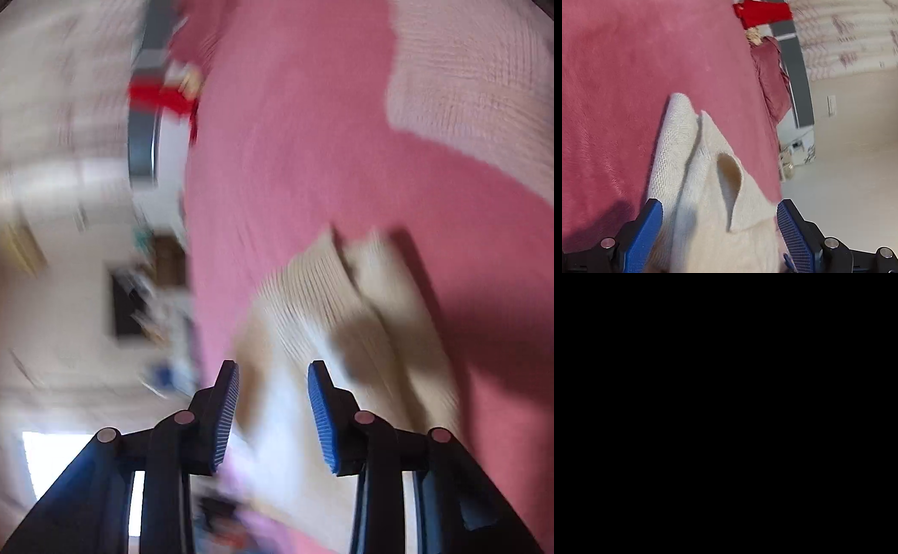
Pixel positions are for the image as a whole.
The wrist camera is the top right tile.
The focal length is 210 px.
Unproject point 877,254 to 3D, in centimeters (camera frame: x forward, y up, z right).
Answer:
(6.4, -5.2, 6.9)

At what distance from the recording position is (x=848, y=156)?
6.955 feet

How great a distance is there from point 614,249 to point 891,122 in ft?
9.402

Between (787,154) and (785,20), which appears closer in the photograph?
(785,20)

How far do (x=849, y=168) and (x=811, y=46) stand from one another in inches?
52.58

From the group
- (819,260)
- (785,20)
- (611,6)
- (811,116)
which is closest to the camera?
(819,260)

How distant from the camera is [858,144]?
2.204 meters

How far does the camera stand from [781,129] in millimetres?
2085

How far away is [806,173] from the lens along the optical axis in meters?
2.128

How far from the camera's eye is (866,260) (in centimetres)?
6.3

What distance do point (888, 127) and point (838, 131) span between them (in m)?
0.798

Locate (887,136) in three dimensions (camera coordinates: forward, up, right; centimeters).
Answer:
(210.4, 3.5, 205.5)

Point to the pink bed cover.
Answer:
(569,71)

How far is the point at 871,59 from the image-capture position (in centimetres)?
165.3

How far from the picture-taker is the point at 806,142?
214.7cm

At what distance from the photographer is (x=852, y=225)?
57.63 inches

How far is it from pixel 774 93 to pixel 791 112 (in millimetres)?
432

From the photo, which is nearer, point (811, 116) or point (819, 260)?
point (819, 260)
